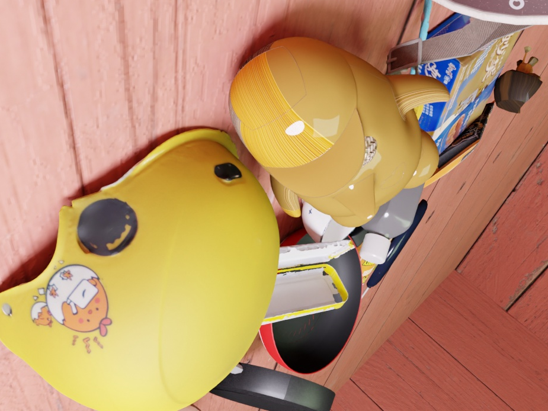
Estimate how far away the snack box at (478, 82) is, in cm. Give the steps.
Endpoints: (524, 28), (439, 153)
True span ~ 21.2 cm
Apparent span = sqrt((524 - 439)**2 + (153 - 28)**2) = 151 px
Focal length ~ 540 px
Distance = focal length * true span / apparent span = 540 * 21.2 / 151 = 75.8 cm
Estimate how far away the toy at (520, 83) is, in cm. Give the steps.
Endpoints: (537, 58), (497, 107)
True span ~ 9.2 cm
Apparent span = sqrt((537 - 497)**2 + (107 - 58)**2) = 63 px
Distance = focal length * true span / apparent span = 540 * 9.2 / 63 = 78.9 cm
